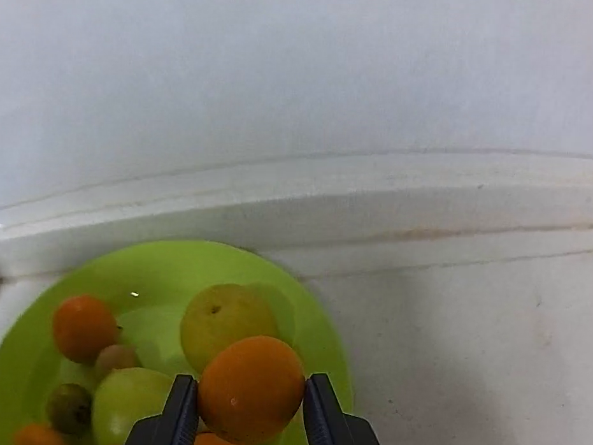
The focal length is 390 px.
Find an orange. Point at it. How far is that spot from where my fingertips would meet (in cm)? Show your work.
Where the fingertips would meet: at (253, 386), depth: about 12.9 cm
Orange: at (250, 390), depth: about 10.8 cm
Forward = object depth - fingertip depth = 10.8 - 12.9 = -2.1 cm
Right of the fingertips: about -0.1 cm
Down from the fingertips: about -0.5 cm
Total distance = sqrt(forward^2 + right^2 + down^2) = sqrt((-2.1)^2 + (-0.1)^2 + (-0.5)^2) = 2.2 cm
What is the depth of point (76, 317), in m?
0.20
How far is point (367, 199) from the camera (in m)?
0.24
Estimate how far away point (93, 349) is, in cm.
20.7
